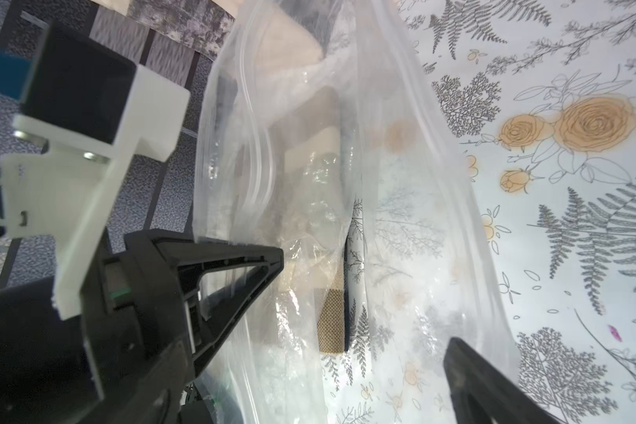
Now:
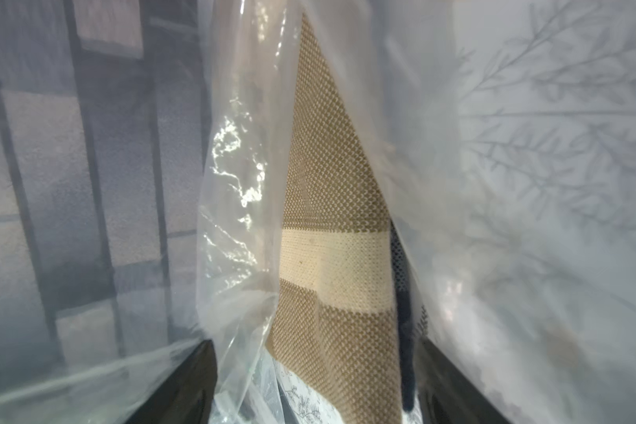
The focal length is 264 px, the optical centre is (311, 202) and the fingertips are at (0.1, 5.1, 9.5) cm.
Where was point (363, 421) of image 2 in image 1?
[329, 338]
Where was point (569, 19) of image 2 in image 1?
[395, 196]
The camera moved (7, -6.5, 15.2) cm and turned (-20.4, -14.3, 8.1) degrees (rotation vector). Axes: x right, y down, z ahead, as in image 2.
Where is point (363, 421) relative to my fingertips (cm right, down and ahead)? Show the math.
In image 1: (329, 338)
Lens distortion: small
Corrected for the turn = (329, 338) rotated by (20.4, 14.3, -8.1) degrees = (405, 230)
Parallax in y = 230 - 421 = -191 px
Pixels from centre = 230 - 202 = 28 px
Depth = (focal length * move down - pixels from centre * move ahead) / parallax = (264 * (-6.5) - 28 * 15.2) / (-191) = (-1716 - 425.6) / (-191) = -2141.6 / (-191) = 11.2 cm
Right of the camera ~ 2.2 cm
Down from the camera ~ 8.6 cm
From the fingertips = (right, down, depth) - fingertips = (2.2, 8.6, 11.2) - (0.1, 5.1, 9.5) = (2.1, 3.5, 1.7) cm
Between the fingers? no
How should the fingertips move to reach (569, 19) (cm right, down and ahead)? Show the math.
In image 1: (395, 196)
Lens distortion: small
Corrected for the turn = (395, 196) rotated by (20.4, 14.3, -8.1) degrees = (479, 69)
Parallax in x = 479 - 569 = -90 px
Pixels from centre = 479 - 311 = 168 px
Depth = (focal length * move right - pixels from centre * move ahead) / parallax = (264 * 7 - 168 * 15.2) / (-90) = (1848 - 2553.6) / (-90) = -705.6 / (-90) = 7.8 cm
Right of the camera ~ 7.6 cm
Down from the camera ~ -5.1 cm
From the fingertips = (right, down, depth) - fingertips = (7.6, -5.1, 7.8) - (0.1, 5.1, 9.5) = (7.5, -10.2, -1.7) cm
Between the fingers? no
